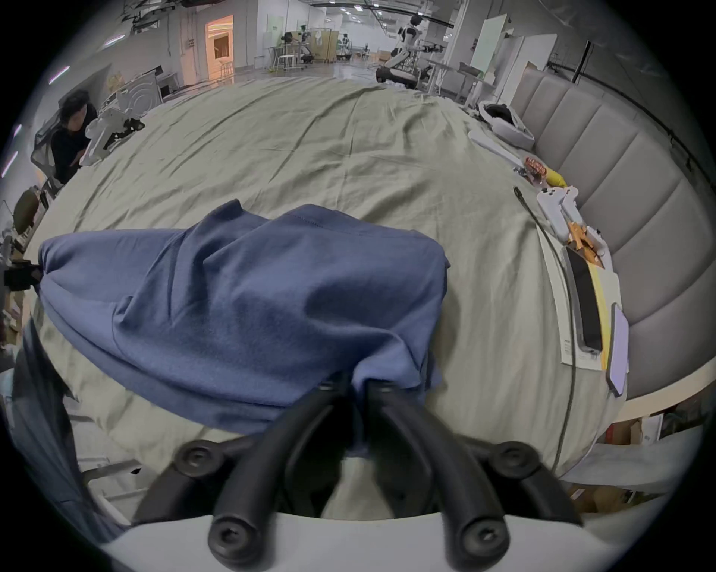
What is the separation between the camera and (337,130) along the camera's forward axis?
0.903 ft

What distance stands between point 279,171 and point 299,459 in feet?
0.834

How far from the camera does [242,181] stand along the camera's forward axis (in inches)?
7.66

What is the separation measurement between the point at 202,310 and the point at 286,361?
0.073 metres

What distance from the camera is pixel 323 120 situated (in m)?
0.292

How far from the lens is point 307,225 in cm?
16.1

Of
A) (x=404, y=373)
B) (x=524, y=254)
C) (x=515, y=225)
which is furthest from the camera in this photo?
(x=515, y=225)

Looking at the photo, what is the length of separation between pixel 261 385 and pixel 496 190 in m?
0.382

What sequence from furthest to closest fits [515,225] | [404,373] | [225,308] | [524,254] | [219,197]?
[515,225] → [524,254] → [219,197] → [225,308] → [404,373]

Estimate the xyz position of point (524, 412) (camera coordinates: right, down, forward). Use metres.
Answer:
(0.149, 0.112, 0.129)

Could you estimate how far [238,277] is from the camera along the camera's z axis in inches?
5.21

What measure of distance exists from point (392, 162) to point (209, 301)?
259 millimetres

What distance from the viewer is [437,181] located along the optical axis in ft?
0.793

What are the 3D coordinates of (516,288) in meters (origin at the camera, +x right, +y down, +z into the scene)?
(0.166, 0.001, 0.183)

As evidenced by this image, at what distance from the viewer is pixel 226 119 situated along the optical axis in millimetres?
281

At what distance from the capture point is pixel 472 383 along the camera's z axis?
0.450 feet

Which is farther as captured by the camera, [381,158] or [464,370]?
[381,158]

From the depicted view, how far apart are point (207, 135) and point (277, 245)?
328 millimetres

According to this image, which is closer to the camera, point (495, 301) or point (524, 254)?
point (495, 301)

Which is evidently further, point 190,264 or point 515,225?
point 515,225

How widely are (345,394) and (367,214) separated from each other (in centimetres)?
16.0

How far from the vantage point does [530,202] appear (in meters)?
0.279

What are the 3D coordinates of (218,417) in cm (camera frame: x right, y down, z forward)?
(-9.1, 8.5, 10.2)
